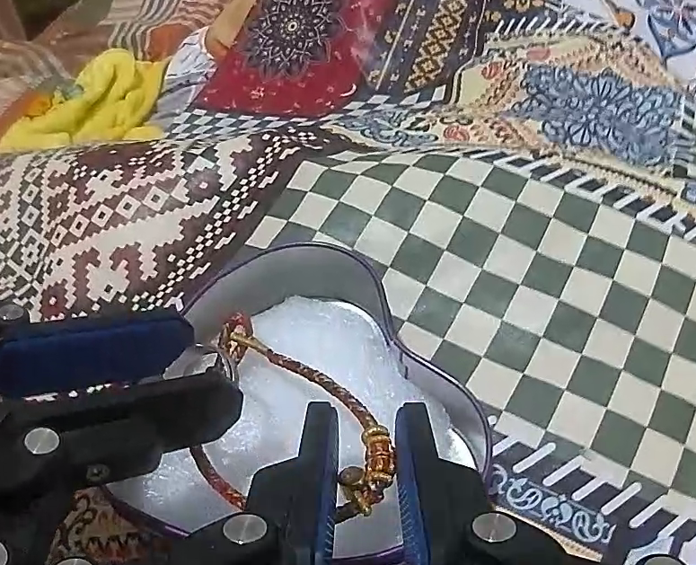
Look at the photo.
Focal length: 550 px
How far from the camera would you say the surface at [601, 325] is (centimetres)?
17.1 centimetres, roughly.
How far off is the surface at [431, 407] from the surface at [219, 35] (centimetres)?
roughly 52.9 centimetres
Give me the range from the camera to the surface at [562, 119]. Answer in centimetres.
It's about 29.0 centimetres away.
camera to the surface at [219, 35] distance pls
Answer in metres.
0.550 metres from the camera.
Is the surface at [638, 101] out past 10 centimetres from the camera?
Yep.
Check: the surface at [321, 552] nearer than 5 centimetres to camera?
Nope.
